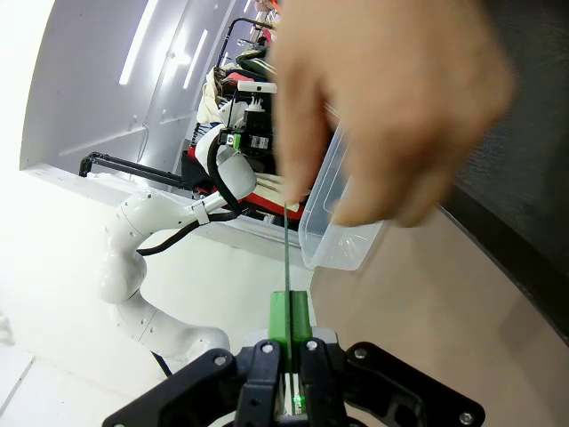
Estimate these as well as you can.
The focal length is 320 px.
Q1. In this picture, how far from the camera is the surface at (116, 336)? Tell me briefly.
A1. 202 centimetres from the camera.

Q2. distance between the surface at (221, 382) and the surface at (75, 39)? Tell me briefly.
A2. roughly 242 centimetres

Q3. Find the depth of the surface at (75, 39). Answer in a sentence.
A3. I'd estimate 159 centimetres.

Q4. Give the depth of the surface at (221, 382) relative to the camera. Tell me briefly.
A4. 10 centimetres from the camera.

Q5. I want to know how far the surface at (300, 330) is from the surface at (256, 79). Answer in a sentence.
A5. The distance is about 159 centimetres.

Q6. how far is it the surface at (49, 11) to the surface at (55, 377)
Tell me briefly.
A6. 283 centimetres or so.

Q7. is the surface at (300, 330) more distant from the lens than the surface at (55, 377)
A7. No

Q8. What's the z-distance of the surface at (49, 11) from the camera? Answer in a sentence.
A8. That's 120 centimetres.

